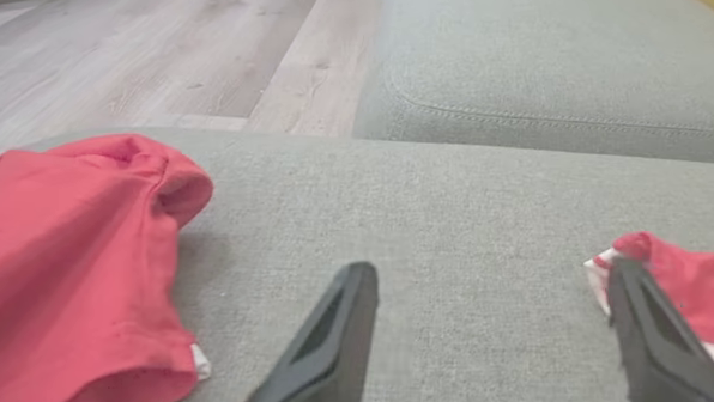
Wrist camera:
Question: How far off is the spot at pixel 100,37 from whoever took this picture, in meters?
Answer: About 1.667 meters.

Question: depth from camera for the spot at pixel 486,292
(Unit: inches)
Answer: About 10.2 inches.

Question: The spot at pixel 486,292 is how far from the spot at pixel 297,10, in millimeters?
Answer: About 1845 millimeters.

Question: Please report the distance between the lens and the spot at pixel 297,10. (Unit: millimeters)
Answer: About 1970 millimeters.

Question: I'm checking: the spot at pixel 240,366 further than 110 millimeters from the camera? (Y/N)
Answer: Y.

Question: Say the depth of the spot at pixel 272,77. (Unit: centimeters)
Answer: About 149.4 centimeters.

